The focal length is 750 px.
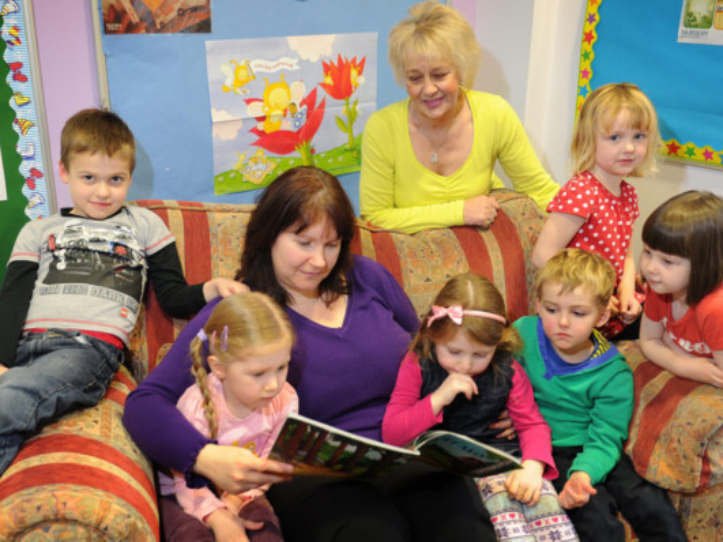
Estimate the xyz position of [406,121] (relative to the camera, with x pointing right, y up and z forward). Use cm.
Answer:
(14, 47, 235)

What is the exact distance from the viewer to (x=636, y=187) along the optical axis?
2.69 m

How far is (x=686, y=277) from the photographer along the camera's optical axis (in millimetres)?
1758

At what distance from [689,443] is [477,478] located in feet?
1.60

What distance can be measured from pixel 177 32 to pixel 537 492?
5.30ft

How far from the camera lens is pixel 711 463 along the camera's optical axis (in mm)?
1654

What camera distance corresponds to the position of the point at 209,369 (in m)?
1.62

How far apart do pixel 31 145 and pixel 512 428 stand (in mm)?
1480

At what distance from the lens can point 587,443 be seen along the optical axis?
1804mm

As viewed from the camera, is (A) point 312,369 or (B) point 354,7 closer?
(A) point 312,369

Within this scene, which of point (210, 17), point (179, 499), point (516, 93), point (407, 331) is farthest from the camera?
point (516, 93)

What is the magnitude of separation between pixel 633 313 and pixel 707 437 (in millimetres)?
517

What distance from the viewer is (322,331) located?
1694mm

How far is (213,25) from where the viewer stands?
227 centimetres

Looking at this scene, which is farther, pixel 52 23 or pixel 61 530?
pixel 52 23

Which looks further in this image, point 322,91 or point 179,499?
point 322,91

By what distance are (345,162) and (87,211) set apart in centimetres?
109

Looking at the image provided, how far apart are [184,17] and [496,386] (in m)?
1.40

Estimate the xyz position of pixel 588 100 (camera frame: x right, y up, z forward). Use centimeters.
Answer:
(63, 47, 205)

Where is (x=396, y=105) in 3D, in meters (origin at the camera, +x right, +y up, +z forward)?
(0.11, 0.53, 2.38)

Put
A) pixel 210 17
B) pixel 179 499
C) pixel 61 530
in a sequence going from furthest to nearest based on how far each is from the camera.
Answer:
pixel 210 17
pixel 179 499
pixel 61 530

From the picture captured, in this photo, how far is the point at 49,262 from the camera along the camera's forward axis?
1.82 meters

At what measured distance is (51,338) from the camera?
1743mm
